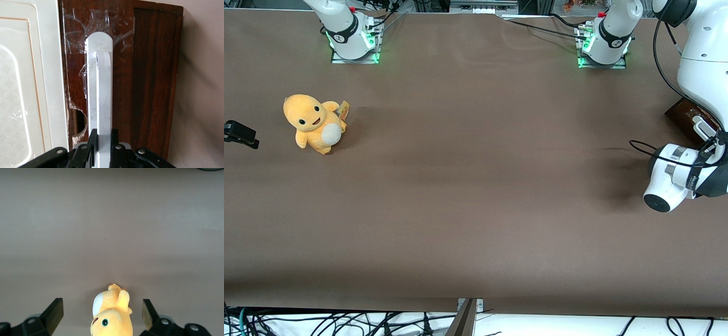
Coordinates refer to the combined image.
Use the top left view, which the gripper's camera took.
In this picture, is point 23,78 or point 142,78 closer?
point 23,78

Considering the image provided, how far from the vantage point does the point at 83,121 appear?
0.769 ft

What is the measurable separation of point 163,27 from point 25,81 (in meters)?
0.238

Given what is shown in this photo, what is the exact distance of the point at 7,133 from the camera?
214 millimetres

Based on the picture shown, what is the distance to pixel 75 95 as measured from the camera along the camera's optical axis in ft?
0.531

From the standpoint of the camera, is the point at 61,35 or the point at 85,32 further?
the point at 61,35

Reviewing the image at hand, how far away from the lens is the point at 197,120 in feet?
0.743

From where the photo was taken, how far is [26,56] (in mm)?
191

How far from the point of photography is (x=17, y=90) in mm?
200

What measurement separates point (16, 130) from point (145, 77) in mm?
233

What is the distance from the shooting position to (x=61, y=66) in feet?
0.673

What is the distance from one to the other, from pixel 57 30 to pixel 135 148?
10.14 inches

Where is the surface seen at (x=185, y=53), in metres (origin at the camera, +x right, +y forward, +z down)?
(0.132, 0.244, -0.058)

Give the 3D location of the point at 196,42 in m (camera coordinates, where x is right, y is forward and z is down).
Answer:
(0.137, 0.223, -0.073)

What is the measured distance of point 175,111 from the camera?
0.278 m

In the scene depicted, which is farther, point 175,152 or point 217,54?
point 175,152

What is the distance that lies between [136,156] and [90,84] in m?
0.081
